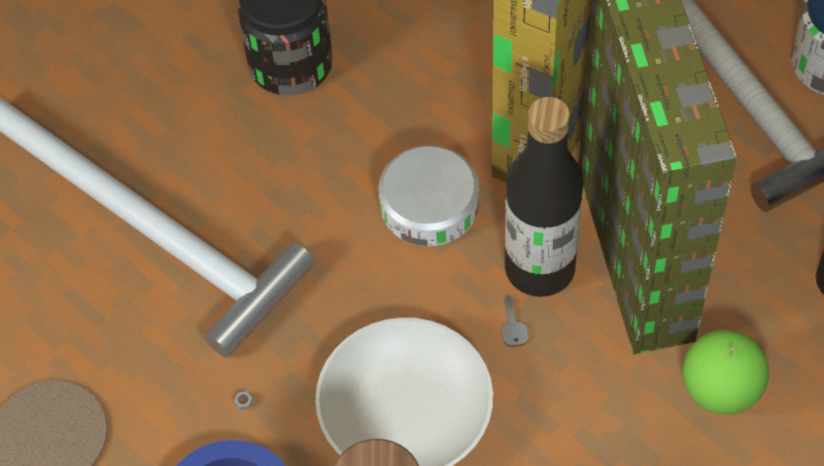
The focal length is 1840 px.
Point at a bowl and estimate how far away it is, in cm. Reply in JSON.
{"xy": [406, 390], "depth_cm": 149.9}
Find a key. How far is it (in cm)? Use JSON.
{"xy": [513, 327], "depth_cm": 152.5}
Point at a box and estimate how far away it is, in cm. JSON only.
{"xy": [653, 166], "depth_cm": 129.4}
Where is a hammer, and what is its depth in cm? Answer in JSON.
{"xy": [169, 235], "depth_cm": 155.5}
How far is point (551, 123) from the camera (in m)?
1.353
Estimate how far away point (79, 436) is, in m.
1.488
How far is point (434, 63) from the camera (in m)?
1.665
